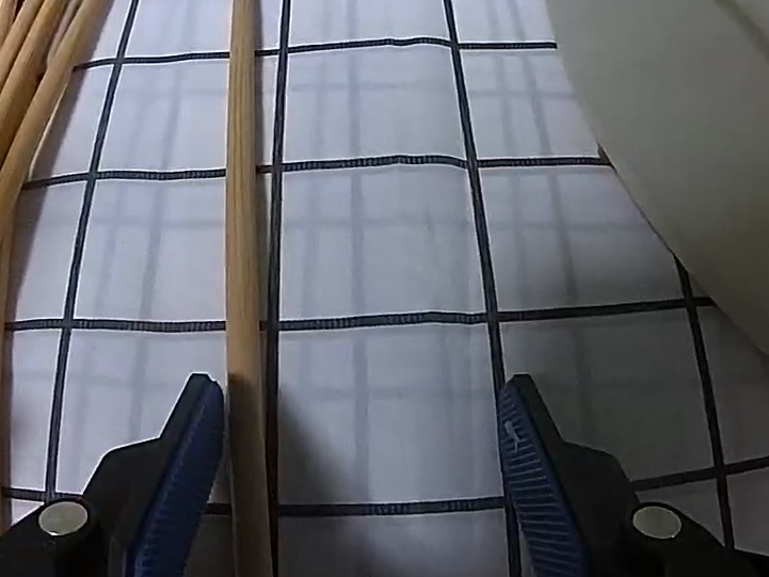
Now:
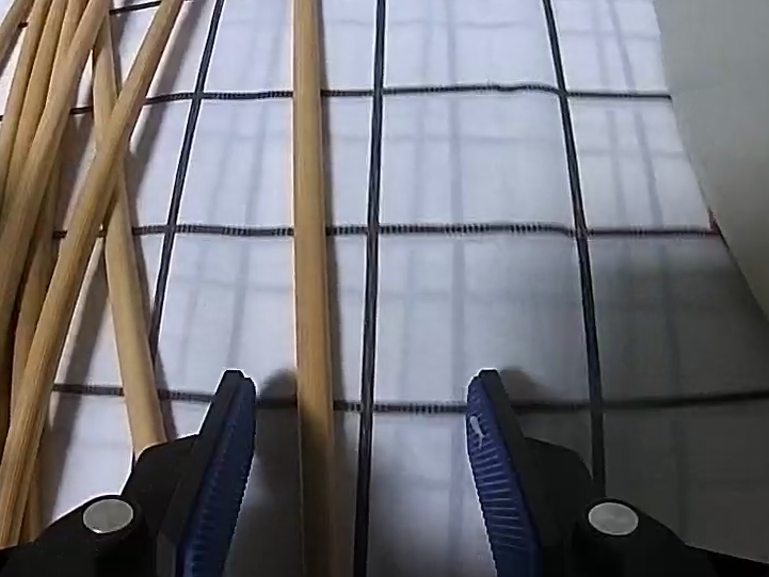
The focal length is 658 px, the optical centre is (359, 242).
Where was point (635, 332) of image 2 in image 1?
[528, 249]
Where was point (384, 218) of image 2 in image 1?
[288, 156]
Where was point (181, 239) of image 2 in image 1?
[103, 185]
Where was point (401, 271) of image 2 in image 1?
[304, 202]
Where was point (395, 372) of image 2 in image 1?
[299, 293]
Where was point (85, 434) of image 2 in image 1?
[13, 367]
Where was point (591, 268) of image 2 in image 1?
[483, 193]
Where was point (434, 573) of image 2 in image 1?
[344, 480]
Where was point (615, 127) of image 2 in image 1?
[504, 71]
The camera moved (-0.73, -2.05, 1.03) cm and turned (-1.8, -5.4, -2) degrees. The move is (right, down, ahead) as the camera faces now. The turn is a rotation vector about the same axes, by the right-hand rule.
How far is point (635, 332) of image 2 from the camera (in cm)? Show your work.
Match in image 1: (528, 249)
Lens distortion: too large to triangulate
Depth by eye: about 13.0 cm
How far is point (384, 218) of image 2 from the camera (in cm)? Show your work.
Match in image 1: (288, 156)
Lens distortion: small
Corrected for the turn = (288, 156) rotated by (1.8, 5.4, 2) degrees = (353, 134)
Shift in y = 134 - 218 = -84 px
Pixels from centre = 134 - 242 = -108 px
Depth = (focal length * move down - pixels from centre * move ahead) / shift = (658 * (-2.05) - (-108) * 1.03) / (-84) = (-1348.9 - (-111.24)) / (-84) = -1237.66 / (-84) = 14.7 cm
